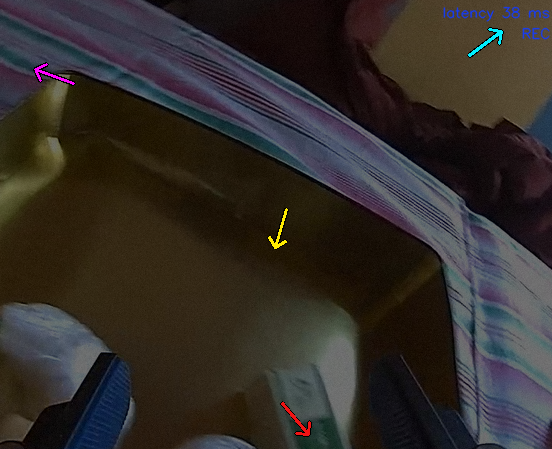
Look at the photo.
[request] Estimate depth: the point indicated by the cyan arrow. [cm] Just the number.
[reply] 85.3
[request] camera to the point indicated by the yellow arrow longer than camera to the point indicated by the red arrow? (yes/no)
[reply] Yes.
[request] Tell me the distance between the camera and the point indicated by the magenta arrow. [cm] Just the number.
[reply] 31.4
